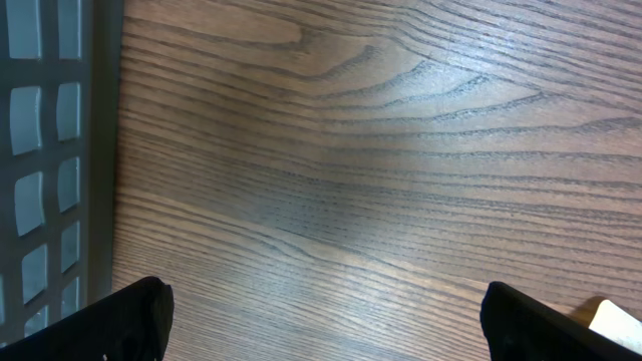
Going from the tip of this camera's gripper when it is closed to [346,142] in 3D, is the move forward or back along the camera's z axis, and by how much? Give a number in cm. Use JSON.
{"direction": "forward", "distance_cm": 9.5}

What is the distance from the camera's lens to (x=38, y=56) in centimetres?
12.4

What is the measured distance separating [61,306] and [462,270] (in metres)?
0.233

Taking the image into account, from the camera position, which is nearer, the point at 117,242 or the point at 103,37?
the point at 103,37

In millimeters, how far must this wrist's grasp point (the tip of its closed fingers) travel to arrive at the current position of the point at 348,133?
113

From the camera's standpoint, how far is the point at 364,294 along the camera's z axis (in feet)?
0.728

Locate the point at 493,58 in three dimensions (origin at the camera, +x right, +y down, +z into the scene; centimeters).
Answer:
(8.8, -6.4, 16.9)

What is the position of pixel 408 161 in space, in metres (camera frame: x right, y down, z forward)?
(0.050, -0.011, 0.190)

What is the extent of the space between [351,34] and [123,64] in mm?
134

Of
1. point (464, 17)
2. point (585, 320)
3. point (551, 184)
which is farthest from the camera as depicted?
point (585, 320)

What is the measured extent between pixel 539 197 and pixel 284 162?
151 millimetres

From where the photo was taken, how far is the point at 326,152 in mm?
194

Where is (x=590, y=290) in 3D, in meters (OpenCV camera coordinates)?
(0.168, 0.069, 0.203)

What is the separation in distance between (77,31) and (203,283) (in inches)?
6.60

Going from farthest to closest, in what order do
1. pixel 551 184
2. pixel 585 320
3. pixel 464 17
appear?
pixel 585 320 → pixel 551 184 → pixel 464 17

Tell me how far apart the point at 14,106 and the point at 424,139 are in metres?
0.184

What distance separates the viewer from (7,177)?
0.400ft

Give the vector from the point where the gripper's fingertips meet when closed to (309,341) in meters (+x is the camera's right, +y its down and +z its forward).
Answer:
(-0.010, 0.085, 0.145)

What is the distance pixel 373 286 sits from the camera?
0.219 meters

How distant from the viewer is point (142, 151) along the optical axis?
206 millimetres

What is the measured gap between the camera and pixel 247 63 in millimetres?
182

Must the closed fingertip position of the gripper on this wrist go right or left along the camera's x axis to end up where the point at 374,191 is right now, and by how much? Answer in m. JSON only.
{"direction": "right", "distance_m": 0.032}

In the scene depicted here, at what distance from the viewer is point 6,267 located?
130mm

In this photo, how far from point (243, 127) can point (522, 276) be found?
0.197 meters

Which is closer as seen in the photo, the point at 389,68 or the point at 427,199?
the point at 389,68

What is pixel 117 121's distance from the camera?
0.659 feet
